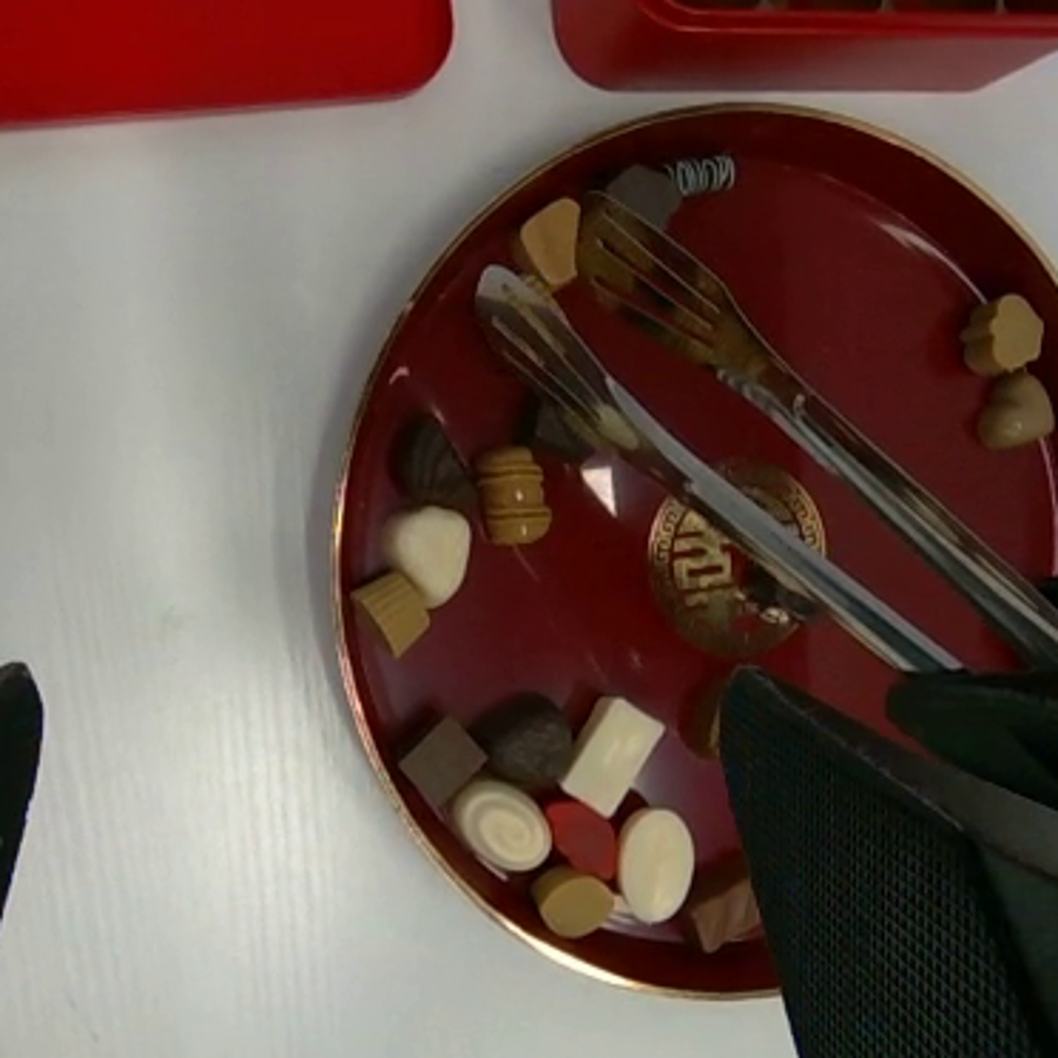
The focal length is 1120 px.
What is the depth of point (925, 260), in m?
0.407
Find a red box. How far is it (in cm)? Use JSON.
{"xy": [829, 52], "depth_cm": 35.7}
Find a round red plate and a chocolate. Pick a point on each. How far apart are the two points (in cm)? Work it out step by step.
Round red plate: at (885, 271), depth ~ 40.3 cm
Chocolate: at (615, 755), depth ~ 37.2 cm
Gap in the image plane ~ 19.9 cm
Depth gap = 40.3 - 37.2 = 3.1 cm
Total distance = sqrt(gap in the image plane**2 + depth gap**2) = sqrt(19.9**2 + 3.1**2) = 20.1 cm
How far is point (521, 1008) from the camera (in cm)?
39.1
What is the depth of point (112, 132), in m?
0.344
